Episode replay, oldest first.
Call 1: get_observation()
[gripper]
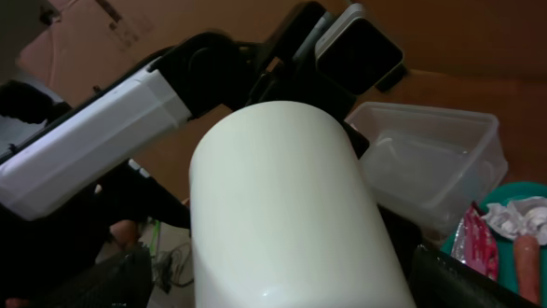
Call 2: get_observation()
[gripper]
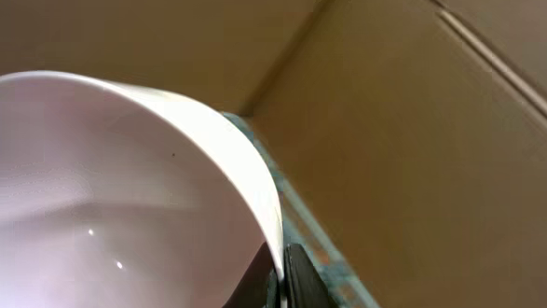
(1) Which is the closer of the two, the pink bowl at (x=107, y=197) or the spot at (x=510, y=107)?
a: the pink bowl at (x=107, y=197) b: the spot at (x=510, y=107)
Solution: a: the pink bowl at (x=107, y=197)
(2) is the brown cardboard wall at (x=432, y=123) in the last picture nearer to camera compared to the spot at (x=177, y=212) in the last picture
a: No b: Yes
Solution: a: No
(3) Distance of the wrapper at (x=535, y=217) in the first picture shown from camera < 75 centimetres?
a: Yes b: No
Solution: a: Yes
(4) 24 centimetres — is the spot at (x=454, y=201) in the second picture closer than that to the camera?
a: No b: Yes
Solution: a: No
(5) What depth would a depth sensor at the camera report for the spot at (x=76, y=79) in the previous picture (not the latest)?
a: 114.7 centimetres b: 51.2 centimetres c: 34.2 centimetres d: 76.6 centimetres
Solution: d: 76.6 centimetres
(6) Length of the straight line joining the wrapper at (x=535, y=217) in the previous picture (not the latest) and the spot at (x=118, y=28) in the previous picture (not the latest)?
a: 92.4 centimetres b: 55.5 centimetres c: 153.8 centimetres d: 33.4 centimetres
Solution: a: 92.4 centimetres
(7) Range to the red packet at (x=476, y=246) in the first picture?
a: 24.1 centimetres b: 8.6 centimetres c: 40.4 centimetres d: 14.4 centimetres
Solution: c: 40.4 centimetres
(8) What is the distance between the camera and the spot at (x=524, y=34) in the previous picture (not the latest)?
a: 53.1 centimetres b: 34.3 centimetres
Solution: a: 53.1 centimetres
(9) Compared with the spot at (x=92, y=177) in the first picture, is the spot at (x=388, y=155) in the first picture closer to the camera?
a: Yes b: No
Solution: b: No
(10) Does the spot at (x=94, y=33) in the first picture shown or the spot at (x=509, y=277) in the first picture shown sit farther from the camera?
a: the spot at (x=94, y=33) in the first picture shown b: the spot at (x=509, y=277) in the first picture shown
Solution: a: the spot at (x=94, y=33) in the first picture shown
